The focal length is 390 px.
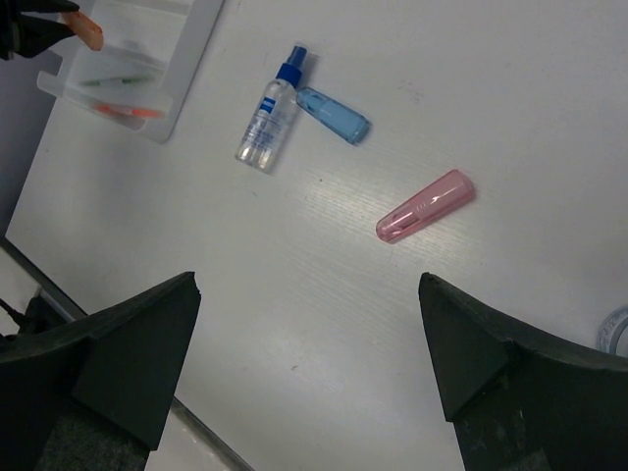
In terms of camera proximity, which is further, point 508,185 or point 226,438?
point 226,438

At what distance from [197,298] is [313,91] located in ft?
0.93

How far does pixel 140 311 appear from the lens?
103 millimetres

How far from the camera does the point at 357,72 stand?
0.37 m

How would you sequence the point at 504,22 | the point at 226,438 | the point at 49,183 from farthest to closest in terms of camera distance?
the point at 49,183, the point at 226,438, the point at 504,22

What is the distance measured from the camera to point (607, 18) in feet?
0.92

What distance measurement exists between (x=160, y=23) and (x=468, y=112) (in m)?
0.42

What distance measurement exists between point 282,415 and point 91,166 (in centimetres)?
42.6

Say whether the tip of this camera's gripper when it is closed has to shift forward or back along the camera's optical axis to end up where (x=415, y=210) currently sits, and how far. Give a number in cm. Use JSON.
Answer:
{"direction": "forward", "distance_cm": 16.7}

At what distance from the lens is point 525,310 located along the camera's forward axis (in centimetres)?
28.2

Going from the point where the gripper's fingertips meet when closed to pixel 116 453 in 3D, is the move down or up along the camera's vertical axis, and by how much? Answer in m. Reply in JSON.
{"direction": "down", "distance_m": 0.034}

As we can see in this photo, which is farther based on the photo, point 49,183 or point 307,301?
point 49,183

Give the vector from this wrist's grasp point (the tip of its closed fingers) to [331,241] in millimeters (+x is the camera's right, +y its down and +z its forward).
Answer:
(14, -11, 209)

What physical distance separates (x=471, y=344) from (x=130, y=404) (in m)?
0.09

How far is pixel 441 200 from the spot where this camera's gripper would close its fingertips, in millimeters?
193

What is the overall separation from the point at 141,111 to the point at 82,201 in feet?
0.51

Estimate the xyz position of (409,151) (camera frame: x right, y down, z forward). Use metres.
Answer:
(0.076, -0.071, 0.335)

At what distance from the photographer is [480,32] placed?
32.1cm

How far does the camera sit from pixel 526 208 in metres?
0.29

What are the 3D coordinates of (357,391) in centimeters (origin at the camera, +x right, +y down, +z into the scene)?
(3.0, 13.6, 33.0)

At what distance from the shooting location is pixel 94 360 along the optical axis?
0.08 m

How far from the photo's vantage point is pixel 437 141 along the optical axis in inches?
12.83

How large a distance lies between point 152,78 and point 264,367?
387 millimetres

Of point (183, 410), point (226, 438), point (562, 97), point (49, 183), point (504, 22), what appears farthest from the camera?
point (49, 183)

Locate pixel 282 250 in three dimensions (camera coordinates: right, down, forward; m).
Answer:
(-0.040, 0.018, 0.380)

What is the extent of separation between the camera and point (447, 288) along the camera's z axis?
121 mm

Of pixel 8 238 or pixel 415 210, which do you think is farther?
pixel 8 238
